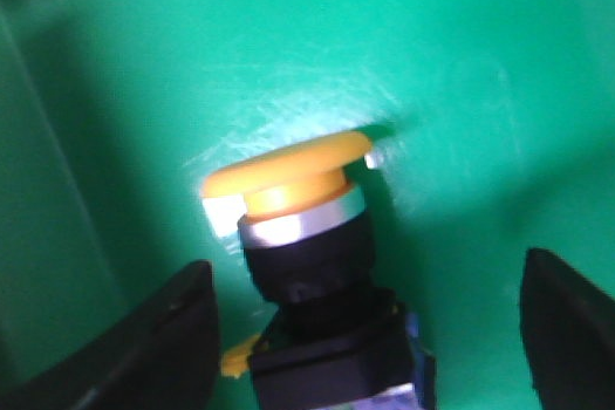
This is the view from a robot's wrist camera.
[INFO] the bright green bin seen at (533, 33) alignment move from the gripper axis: right by 4 centimeters, then up by 5 centimeters
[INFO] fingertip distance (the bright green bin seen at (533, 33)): 8 centimeters
